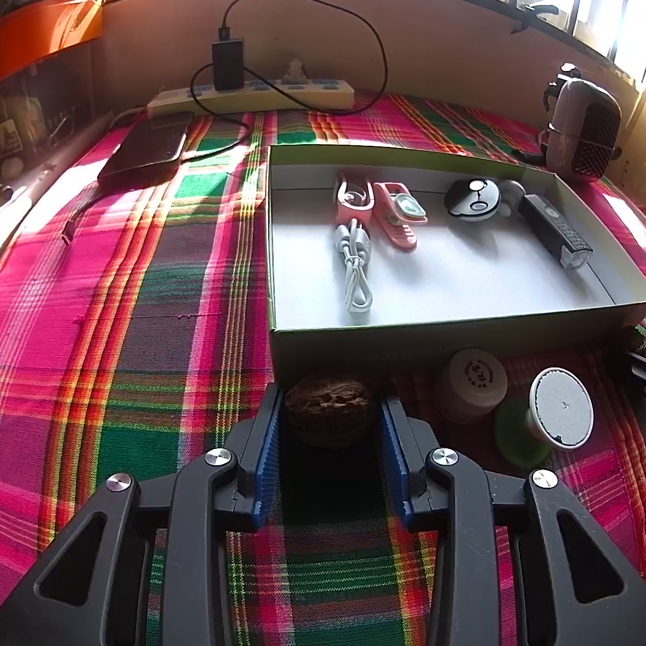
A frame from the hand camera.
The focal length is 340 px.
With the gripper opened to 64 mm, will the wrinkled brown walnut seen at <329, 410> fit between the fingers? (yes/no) Yes
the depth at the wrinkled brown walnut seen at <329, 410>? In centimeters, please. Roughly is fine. 10 cm or so.
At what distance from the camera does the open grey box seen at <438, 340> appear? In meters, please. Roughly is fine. Around 0.12 m.
